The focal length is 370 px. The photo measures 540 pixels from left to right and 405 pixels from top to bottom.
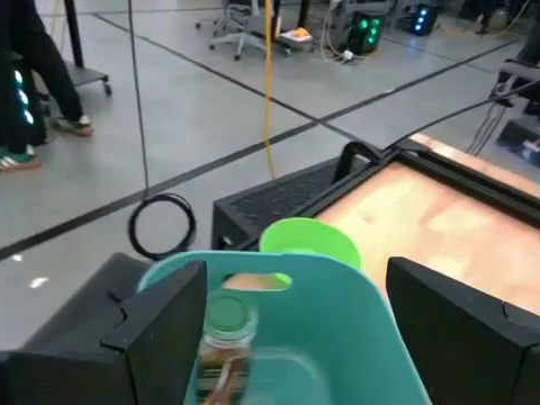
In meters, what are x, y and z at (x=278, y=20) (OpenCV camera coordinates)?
(0.095, -2.130, 4.282)

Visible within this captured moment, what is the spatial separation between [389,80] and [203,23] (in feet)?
8.381

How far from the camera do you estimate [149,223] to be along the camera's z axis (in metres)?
1.688

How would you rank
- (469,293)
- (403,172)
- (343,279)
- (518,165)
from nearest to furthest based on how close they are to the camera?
(469,293), (343,279), (403,172), (518,165)

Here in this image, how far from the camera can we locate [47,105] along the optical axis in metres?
2.337

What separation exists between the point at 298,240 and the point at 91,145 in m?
2.070

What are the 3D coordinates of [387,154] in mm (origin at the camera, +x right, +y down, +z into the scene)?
(226, -92, 709)

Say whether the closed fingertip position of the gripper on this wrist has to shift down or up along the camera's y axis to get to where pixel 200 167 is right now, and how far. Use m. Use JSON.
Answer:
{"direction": "up", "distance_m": 0.229}

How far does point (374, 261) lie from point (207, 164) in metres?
1.800

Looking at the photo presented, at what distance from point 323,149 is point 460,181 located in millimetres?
1925

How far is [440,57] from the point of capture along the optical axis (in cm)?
514.7

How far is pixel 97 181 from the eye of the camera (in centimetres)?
189.9

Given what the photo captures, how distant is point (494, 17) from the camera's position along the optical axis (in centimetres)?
555.4

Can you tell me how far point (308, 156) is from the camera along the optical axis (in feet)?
8.032

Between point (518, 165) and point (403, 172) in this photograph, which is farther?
point (518, 165)

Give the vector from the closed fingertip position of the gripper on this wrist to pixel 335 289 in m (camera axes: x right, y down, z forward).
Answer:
(0.049, 0.055, 0.204)

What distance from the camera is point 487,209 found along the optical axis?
0.634 meters

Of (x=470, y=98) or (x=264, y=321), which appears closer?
(x=264, y=321)

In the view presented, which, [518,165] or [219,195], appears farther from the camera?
[518,165]

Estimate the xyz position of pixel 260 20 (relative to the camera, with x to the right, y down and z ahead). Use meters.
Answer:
(-0.112, -2.055, 4.125)

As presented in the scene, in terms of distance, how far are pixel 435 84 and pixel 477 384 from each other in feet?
15.435

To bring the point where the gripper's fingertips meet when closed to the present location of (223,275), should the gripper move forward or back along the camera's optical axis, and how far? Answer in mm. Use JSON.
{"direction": "forward", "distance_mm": 191}

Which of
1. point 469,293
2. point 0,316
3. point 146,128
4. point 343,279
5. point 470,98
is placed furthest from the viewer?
point 470,98

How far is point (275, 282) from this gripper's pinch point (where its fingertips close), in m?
0.232

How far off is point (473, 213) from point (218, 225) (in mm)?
618

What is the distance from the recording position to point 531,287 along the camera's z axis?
19.48 inches

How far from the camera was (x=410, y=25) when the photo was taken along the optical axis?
5.589 m
